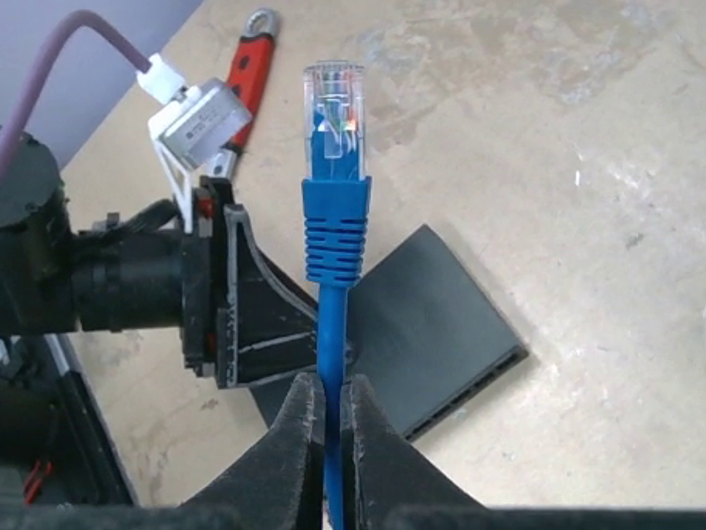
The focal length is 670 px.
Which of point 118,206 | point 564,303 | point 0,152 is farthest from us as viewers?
point 118,206

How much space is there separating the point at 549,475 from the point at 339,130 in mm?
282

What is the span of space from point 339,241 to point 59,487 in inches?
19.26

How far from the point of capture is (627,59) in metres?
0.41

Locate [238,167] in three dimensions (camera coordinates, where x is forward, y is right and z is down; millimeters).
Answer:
(555, -94, -79)

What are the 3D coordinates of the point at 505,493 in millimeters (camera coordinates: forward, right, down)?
(359, 83, 125)

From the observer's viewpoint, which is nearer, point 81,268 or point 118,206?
point 81,268

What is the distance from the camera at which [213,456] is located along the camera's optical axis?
18.45 inches

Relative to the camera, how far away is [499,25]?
1.547ft

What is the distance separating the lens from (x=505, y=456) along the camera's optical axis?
366mm

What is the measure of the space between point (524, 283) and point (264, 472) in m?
0.33

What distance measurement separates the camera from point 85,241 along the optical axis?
34.7cm

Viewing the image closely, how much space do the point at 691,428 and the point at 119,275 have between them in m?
0.30

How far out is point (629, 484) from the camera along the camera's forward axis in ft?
1.09

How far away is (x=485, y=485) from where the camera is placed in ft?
1.20

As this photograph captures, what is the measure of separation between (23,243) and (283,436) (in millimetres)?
234

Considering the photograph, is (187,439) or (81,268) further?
(187,439)

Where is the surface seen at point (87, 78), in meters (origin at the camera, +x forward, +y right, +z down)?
(0.686, -0.269, -0.188)

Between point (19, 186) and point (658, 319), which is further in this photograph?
point (658, 319)

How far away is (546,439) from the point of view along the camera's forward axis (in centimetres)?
35.9

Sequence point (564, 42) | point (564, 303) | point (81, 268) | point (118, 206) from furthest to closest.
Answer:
point (118, 206), point (564, 42), point (564, 303), point (81, 268)

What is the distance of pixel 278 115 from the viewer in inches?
21.75

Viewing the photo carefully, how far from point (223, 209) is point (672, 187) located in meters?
0.25
